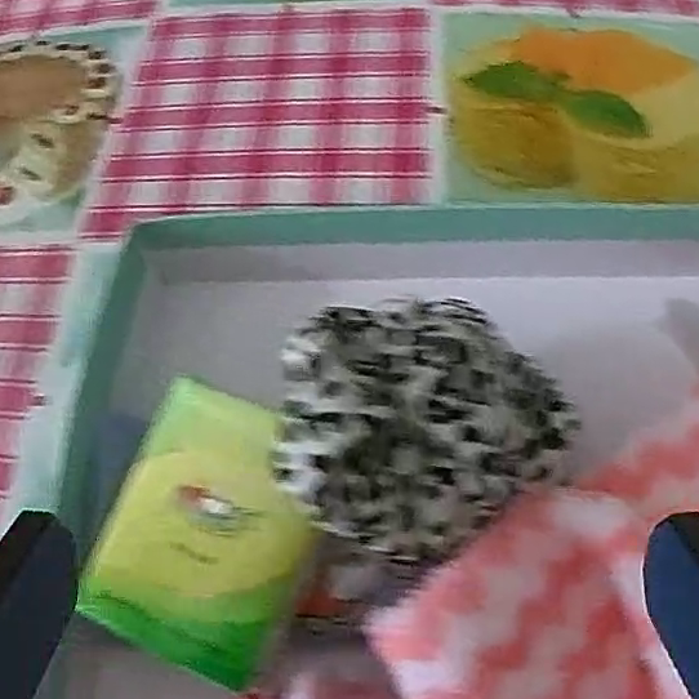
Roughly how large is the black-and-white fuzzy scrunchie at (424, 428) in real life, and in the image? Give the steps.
True span ≈ 5.7 cm
Edges: (320, 311), (478, 534)
Span in the image = √((478 - 320)² + (534 - 311)²) = 273 px
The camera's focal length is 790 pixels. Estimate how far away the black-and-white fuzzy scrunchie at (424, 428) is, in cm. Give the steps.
Depth = focal length · true span / span in the image = 790 · 5.7 / 273 = 16.5 cm
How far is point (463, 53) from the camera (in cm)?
30.5
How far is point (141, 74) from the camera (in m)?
0.318
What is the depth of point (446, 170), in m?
0.276
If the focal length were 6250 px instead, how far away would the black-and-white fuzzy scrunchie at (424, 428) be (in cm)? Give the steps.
Depth = focal length · true span / span in the image = 6250 · 5.7 / 273 = 130.5 cm
